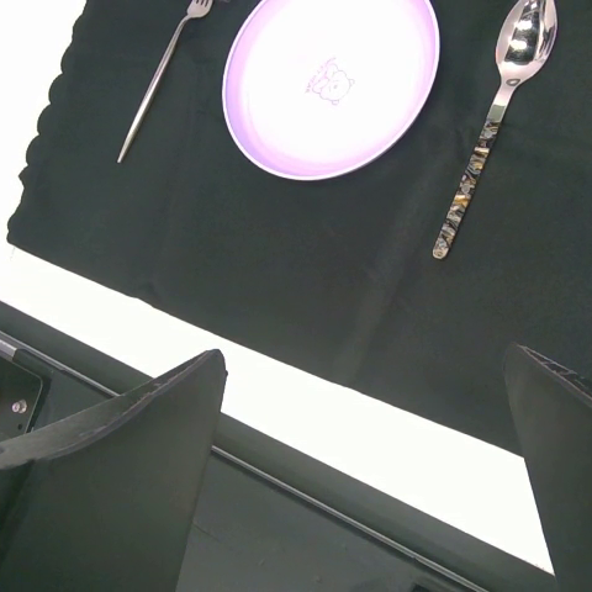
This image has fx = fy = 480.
Query: how far ahead of the gripper tips is the spoon at (x=527, y=40) along its axis
Measure in m. Leave out the unit.
Result: 0.301
Query: how far ahead of the gripper tips is the purple plate at (x=329, y=79) along its axis
Measure in m. Leave out the unit.
Result: 0.343
Query: How far do I shift left or right to line up with the purple plate at (x=329, y=79) (m)? Leave out the unit. Use signs: + is right.
Result: -0.033
Query: How much left-right adjustment before the fingers are lined up with the spoon at (x=527, y=40) (m)? Leave out the unit. Count right as positive.
Result: 0.122
